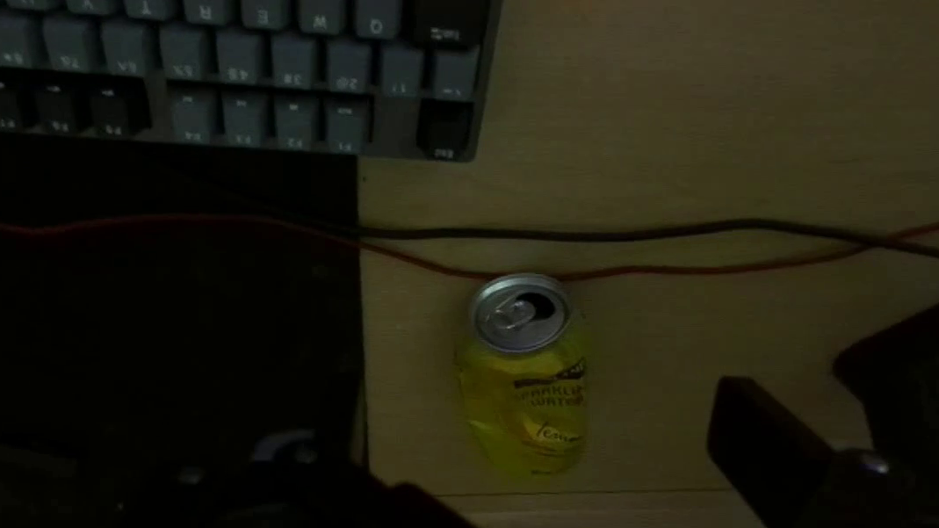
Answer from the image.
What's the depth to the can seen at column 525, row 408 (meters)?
0.349 m

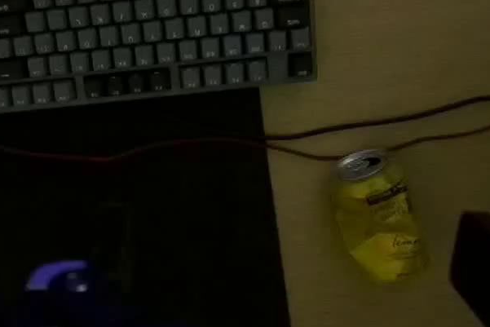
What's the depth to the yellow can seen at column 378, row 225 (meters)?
0.548 m

